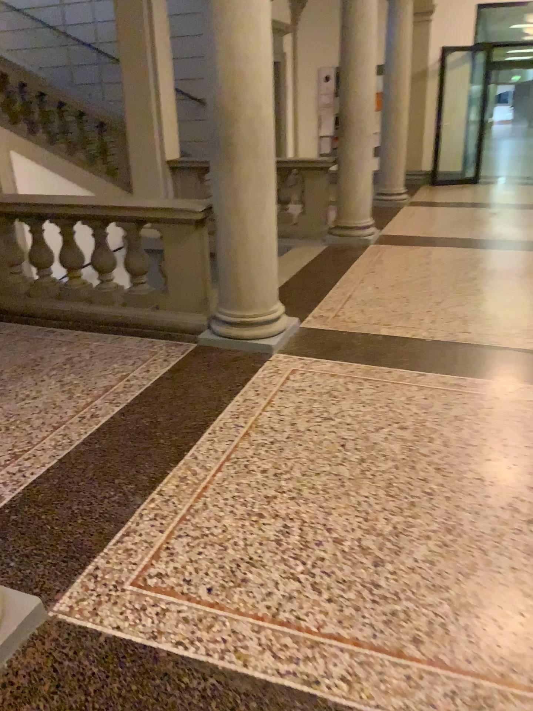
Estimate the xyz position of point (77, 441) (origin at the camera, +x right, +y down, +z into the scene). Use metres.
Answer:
(-0.87, 0.44, 2.76)

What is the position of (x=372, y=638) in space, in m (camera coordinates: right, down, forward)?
(0.31, 0.84, 1.70)

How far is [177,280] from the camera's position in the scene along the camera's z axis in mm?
3965

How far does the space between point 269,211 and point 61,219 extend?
156 centimetres

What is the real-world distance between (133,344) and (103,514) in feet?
5.83

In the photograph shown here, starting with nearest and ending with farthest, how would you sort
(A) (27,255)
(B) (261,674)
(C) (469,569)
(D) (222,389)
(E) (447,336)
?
1. (B) (261,674)
2. (C) (469,569)
3. (D) (222,389)
4. (E) (447,336)
5. (A) (27,255)

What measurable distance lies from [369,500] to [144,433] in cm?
112

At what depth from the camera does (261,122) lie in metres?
3.36

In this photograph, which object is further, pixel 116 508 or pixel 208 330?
pixel 208 330

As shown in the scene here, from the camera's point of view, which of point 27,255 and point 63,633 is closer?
point 63,633

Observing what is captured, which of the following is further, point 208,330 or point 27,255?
point 27,255

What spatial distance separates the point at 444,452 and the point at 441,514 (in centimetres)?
44

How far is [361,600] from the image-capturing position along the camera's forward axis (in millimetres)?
1836

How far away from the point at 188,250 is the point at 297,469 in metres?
1.90

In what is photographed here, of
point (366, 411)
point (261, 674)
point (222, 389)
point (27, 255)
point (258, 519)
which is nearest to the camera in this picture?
point (261, 674)

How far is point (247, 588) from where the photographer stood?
1.89 m

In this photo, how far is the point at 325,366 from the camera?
11.3ft

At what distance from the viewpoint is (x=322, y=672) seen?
1.61 m

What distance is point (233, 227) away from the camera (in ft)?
11.6

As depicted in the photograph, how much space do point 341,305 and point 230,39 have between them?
2010 mm

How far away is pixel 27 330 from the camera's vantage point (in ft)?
13.9

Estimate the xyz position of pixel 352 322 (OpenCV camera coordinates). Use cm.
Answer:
(61, -18, 413)

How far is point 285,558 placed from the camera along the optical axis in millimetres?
2012
